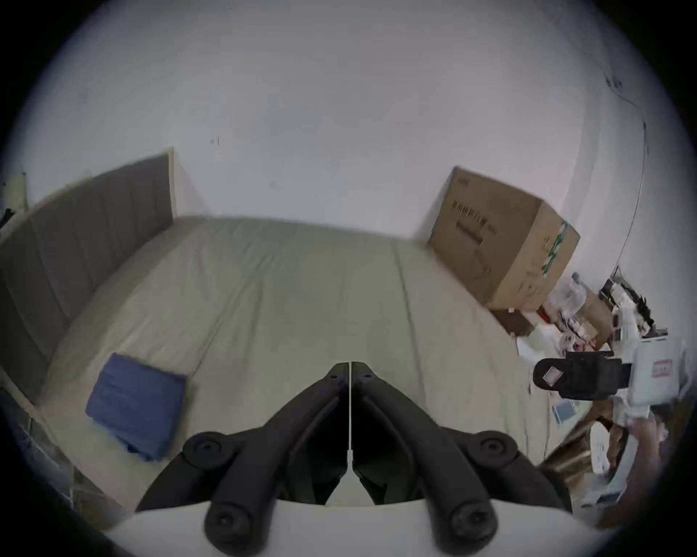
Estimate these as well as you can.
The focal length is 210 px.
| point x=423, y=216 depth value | 111 cm. |
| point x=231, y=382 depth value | 32 cm. |
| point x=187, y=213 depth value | 87 cm. |
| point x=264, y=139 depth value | 76 cm. |
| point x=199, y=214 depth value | 89 cm. |
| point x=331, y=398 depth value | 7 cm. |
